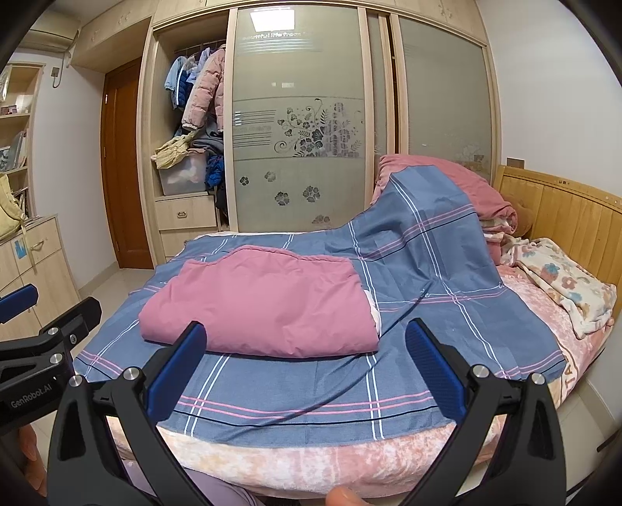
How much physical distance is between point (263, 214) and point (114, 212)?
167.0 centimetres

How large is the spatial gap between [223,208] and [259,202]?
0.224 meters

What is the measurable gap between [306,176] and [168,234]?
38.26 inches

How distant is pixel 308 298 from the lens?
53.7cm

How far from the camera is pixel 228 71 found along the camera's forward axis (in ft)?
3.233

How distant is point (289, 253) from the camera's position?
27.67 inches

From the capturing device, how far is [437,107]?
1.116 meters

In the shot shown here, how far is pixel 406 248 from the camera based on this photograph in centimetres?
82.1

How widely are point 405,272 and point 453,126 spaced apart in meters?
1.110

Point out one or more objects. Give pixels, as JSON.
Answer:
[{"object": "floral blanket", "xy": [568, 284]}, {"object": "slatted wooden headboard", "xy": [564, 206]}]

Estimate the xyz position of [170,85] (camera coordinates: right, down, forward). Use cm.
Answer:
(-87.7, -107.7, 105.4)

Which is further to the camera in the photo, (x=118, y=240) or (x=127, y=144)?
(x=118, y=240)

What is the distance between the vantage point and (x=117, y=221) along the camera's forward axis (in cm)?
175.9

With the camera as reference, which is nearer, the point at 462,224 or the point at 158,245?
the point at 462,224

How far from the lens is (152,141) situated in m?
1.184

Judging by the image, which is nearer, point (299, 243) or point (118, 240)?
point (299, 243)

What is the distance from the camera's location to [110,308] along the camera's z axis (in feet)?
4.398

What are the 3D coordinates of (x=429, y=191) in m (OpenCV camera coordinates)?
(0.461, -0.239, 0.812)
